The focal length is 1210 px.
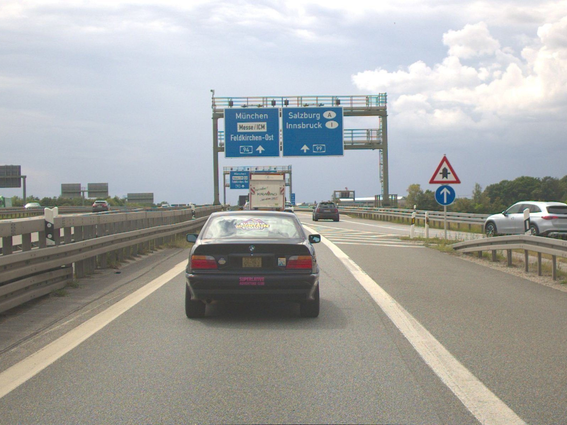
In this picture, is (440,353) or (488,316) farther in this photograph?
(488,316)

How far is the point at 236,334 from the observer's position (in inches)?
528

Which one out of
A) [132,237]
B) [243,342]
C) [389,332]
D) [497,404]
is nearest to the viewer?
[497,404]

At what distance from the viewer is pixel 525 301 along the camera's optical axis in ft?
58.7

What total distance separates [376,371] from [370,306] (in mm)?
6381

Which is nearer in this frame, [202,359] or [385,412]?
[385,412]

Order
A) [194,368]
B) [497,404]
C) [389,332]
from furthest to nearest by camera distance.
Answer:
[389,332], [194,368], [497,404]

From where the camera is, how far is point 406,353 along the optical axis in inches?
466

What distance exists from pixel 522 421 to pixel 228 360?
12.8 feet

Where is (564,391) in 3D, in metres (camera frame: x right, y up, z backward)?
(2.21, -1.40, -9.53)

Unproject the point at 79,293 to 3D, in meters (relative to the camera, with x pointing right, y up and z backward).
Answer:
(-3.12, -1.23, -18.56)

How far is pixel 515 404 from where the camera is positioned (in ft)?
29.2

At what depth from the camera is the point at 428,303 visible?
17.5 metres

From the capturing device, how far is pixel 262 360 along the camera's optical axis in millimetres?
11284

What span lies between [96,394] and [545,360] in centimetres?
440

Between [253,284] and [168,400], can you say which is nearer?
[168,400]

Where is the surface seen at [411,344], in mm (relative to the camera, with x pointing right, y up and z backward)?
(1326, -1359, -12530)

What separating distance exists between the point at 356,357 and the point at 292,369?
1.08 meters

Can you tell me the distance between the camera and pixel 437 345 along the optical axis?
12.5m

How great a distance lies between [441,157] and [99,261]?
22010 mm

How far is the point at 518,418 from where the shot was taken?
27.6 ft

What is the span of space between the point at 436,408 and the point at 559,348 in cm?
391

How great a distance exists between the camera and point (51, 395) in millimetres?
9315
